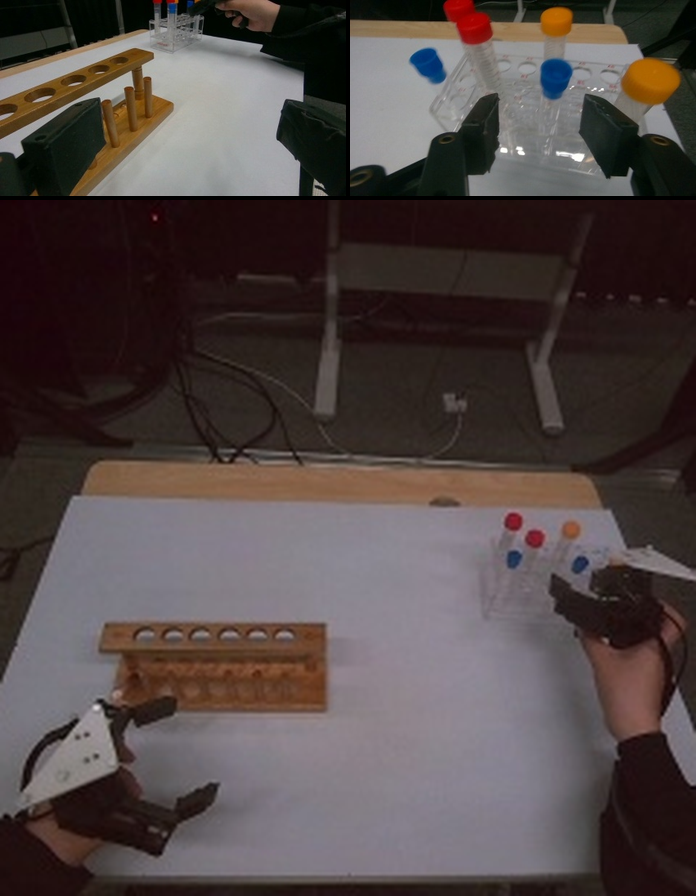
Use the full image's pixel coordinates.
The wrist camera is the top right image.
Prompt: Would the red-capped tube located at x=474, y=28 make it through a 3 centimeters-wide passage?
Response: Yes

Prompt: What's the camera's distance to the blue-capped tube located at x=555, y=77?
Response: 9.0 centimeters

